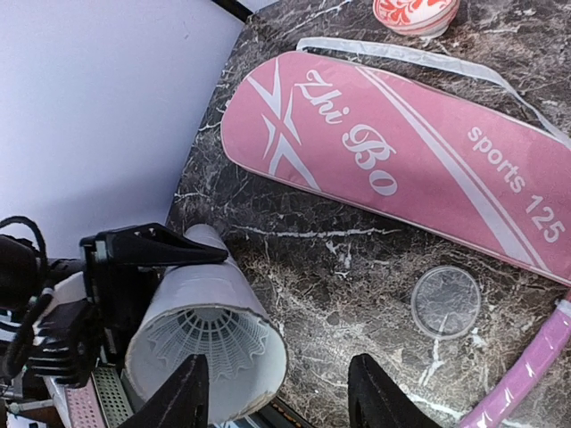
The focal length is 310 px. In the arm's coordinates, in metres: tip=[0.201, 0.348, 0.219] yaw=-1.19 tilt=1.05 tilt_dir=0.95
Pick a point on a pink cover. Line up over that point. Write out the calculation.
Pink cover: at (363, 137)
Going straight down, the gripper lands at: (437, 334)
Error right in the image ~ -0.048 m
Error up in the image ~ 0.222 m
Image right, in the arm's axes = (cos(yaw), sin(yaw)) = (cos(-1.19), sin(-1.19)) = (0.372, -0.928)
Image up, in the arm's axes = (-sin(yaw), cos(yaw)) = (0.928, 0.372)
Move = error right * image right + error up * image up = -0.048 * (0.372, -0.928) + 0.222 * (0.928, 0.372) = (0.188, 0.127) m
Goal = tip + move = (0.201, 0.348) + (0.188, 0.127) = (0.389, 0.475) m
Distance to move = sqrt(0.188**2 + 0.127**2) = 0.227 m
Lined up to begin with (within 0.02 m)? 0.227 >= 0.02, so no
